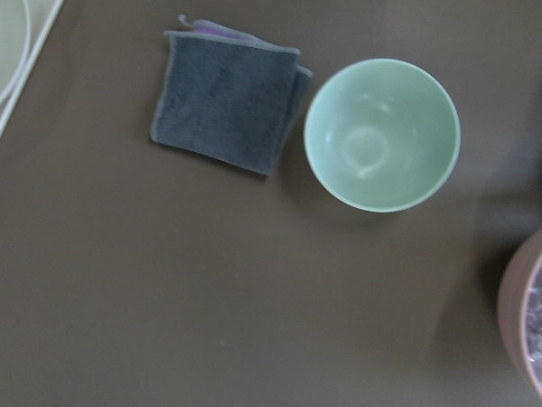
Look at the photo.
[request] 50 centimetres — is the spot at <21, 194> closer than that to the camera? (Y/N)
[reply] Y
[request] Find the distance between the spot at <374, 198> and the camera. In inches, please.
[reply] approximately 15 inches
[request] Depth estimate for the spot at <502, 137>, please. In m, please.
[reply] approximately 0.42 metres
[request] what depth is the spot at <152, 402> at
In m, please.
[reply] approximately 0.40 metres
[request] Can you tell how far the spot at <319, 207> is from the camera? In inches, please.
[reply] approximately 16 inches
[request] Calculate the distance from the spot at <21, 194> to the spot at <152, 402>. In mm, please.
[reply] approximately 237 millimetres
